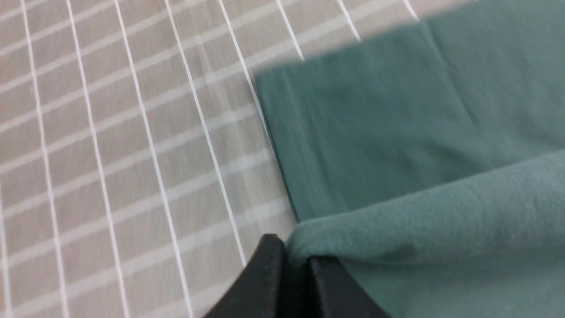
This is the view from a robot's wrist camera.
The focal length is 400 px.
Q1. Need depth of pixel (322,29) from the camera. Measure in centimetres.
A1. 33.7 cm

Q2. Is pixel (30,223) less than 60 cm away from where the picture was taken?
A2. yes

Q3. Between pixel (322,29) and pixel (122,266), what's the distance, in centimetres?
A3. 25.1 cm

